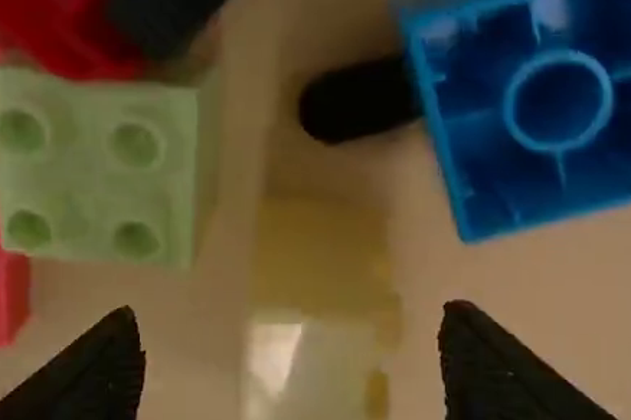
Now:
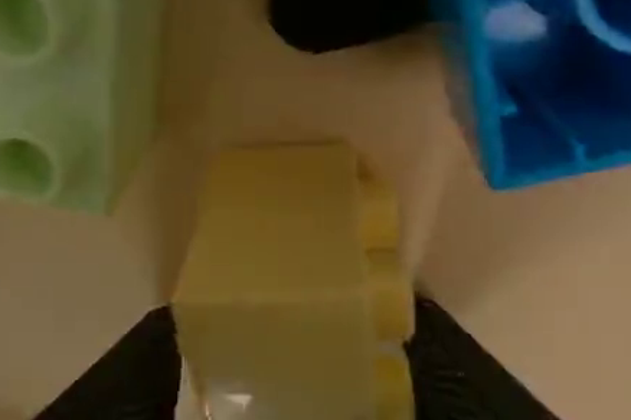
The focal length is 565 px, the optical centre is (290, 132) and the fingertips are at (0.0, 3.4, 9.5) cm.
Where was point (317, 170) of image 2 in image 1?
[338, 226]
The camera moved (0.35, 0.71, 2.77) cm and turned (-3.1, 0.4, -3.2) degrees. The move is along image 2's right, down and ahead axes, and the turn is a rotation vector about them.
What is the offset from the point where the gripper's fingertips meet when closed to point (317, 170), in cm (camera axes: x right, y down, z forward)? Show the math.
In image 1: (338, 226)
Lens distortion: small
Without the rotation = (338, 226) rotated by (3.1, -0.4, 3.2) degrees = (329, 197)
Disparity in y = 197 - 170 = 27 px
Pixels from centre = 197 - 132 = 65 px
Depth = (focal length × move down - pixels from centre × move ahead) / disparity = (565 × 0.71 - 65 × 2.77) / 27 = (401.15 - 180.05) / 27 = 221.1 / 27 = 8.2 cm
Right of the camera = (x - centre x) × depth / focal length = (317 - 290) × 8.2 / 565 = 0.4 cm
Down from the camera = (y - centre y) × depth / focal length = (170 - 132) × 8.2 / 565 = 0.6 cm
Offset = (right, down, depth) - fingertips = (0.4, 0.6, 8.2) - (0.0, 3.4, 9.5) = (0.4, -2.8, -1.3) cm
Between the fingers? no
